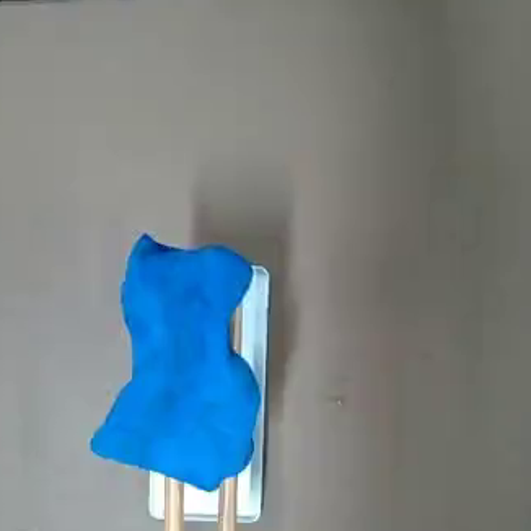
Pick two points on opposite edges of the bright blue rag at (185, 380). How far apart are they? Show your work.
Real size ~ 15.8 cm
Endpoints: (166, 475), (212, 246)
Size in the image = sqrt((212 - 166)**2 + (475 - 246)**2) = 234 px
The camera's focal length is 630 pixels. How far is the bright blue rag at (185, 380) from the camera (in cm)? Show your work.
Distance = focal length * real size / size in the image = 630 * 15.8 / 234 = 42.5 cm
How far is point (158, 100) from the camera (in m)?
0.566
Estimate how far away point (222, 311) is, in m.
0.423
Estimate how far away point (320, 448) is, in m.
0.592
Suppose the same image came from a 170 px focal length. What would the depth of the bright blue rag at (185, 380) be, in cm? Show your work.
Distance = focal length * real size / size in the image = 170 * 15.8 / 234 = 11.5 cm
